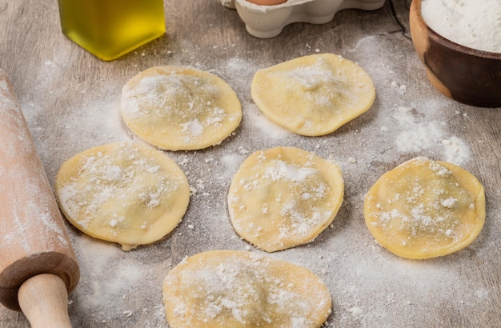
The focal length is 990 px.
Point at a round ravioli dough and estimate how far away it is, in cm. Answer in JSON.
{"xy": [122, 194], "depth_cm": 61.0}
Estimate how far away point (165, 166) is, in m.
0.64
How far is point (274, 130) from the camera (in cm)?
67.2
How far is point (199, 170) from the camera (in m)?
0.64
